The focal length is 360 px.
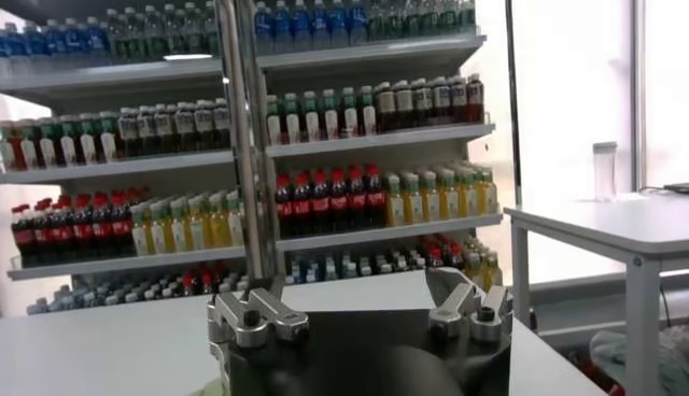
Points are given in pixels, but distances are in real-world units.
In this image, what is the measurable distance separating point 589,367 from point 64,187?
2184 mm

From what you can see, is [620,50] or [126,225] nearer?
[126,225]

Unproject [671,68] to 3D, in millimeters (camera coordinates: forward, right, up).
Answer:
(1927, 1748, 726)

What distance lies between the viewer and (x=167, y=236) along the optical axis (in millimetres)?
1329

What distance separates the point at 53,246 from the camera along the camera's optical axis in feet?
4.31

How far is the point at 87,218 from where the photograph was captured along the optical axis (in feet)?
4.28

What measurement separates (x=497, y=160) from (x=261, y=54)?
48.36 inches

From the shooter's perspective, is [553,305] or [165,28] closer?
[165,28]

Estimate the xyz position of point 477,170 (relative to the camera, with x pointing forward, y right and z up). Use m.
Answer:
(1.386, 0.499, 0.123)

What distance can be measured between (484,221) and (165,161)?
120.9 centimetres

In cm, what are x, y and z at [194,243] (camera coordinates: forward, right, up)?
(133.8, -58.1, -15.6)

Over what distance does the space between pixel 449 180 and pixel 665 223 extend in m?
0.66

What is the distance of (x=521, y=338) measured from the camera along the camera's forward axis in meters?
0.40

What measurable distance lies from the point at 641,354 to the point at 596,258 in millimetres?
1602

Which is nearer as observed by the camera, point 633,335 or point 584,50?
point 633,335

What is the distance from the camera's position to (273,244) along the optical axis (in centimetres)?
132.9

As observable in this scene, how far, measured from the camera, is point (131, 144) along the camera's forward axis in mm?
1319

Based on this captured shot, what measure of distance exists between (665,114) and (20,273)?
310.6 cm

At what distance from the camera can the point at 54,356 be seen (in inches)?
18.75

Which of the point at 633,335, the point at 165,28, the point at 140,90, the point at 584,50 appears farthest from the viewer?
the point at 584,50

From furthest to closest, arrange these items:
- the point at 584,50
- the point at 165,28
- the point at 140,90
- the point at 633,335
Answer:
the point at 584,50
the point at 140,90
the point at 165,28
the point at 633,335

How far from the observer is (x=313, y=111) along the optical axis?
4.394 ft

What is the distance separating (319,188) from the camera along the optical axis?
1349 mm
